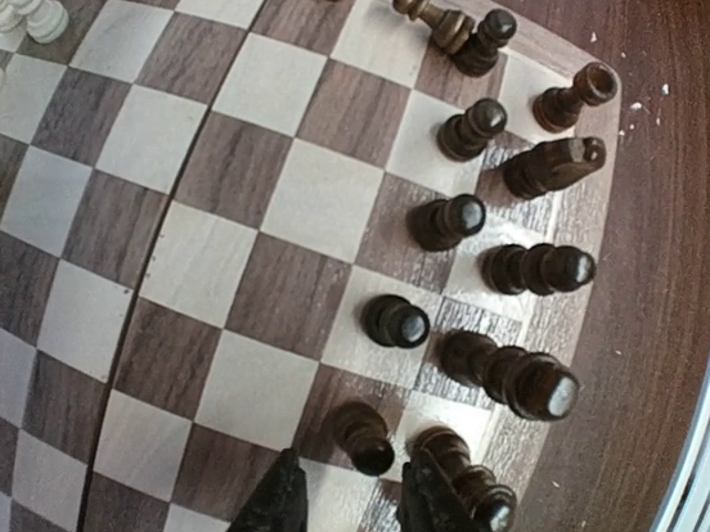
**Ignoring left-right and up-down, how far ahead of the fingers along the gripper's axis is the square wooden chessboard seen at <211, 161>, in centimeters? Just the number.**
6.1

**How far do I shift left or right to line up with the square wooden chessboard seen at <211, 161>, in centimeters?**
left 4.4

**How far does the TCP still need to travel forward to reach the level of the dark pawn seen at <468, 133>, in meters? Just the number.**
0.058

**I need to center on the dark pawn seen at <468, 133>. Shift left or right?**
right

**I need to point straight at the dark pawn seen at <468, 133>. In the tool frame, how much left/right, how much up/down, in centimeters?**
right 3.2; up 6.7

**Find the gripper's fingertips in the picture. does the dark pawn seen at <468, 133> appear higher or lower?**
higher

